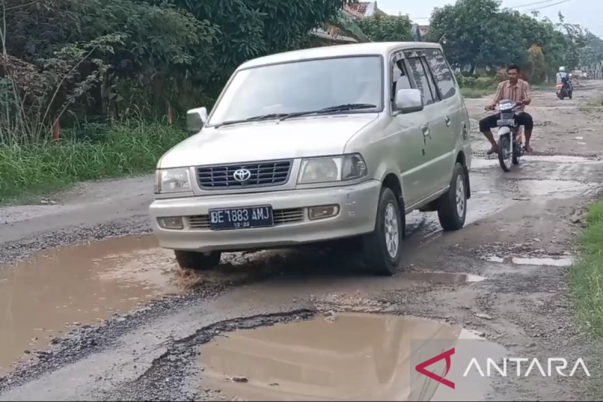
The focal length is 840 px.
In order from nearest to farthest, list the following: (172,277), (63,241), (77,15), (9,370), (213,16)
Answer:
(9,370), (172,277), (63,241), (77,15), (213,16)

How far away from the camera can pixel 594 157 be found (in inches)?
557

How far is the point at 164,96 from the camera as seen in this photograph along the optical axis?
16219 millimetres

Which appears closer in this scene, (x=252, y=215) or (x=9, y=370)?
(x=9, y=370)

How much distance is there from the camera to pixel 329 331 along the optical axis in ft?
16.7

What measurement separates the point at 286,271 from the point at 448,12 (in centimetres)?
5378

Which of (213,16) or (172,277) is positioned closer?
(172,277)

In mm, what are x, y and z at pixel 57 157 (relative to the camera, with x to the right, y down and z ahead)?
(-3636, -655, 12461)

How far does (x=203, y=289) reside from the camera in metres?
6.18

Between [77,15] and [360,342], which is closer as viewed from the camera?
[360,342]

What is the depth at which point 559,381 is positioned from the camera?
13.9 ft

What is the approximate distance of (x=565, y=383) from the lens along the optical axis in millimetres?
4227

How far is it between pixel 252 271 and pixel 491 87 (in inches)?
1796

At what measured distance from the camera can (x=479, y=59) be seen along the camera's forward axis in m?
58.3

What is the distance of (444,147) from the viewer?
800 centimetres

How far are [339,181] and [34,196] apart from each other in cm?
620

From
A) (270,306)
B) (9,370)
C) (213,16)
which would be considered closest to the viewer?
(9,370)

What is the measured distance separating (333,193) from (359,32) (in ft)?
62.9

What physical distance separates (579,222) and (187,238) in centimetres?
435

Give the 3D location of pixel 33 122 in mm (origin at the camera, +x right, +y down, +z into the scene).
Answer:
(-4136, -1215, 12922)

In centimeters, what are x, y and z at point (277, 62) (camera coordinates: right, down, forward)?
(-22, -125, 750)

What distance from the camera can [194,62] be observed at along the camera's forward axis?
1602 centimetres

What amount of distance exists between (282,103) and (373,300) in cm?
212
